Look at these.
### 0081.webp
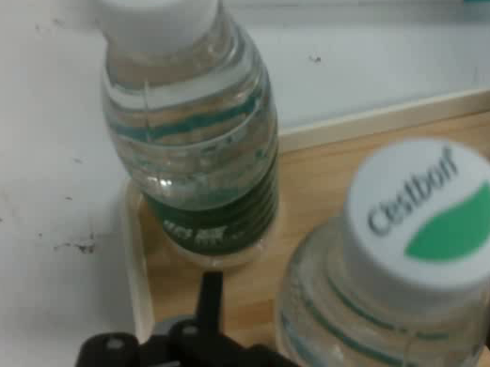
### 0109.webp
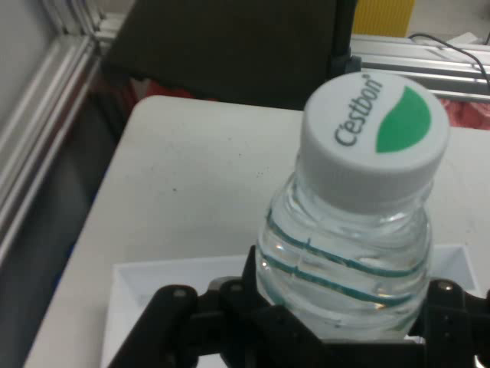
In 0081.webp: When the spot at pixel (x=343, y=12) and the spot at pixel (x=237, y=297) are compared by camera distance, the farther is the spot at pixel (x=343, y=12).
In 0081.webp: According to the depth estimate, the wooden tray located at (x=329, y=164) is 32 cm from the camera.
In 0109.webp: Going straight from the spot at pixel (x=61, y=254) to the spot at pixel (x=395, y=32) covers 109 cm.
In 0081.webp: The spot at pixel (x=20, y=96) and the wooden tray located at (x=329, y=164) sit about 19 cm from each other.
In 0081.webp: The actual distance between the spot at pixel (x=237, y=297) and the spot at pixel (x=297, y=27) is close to 17 cm.
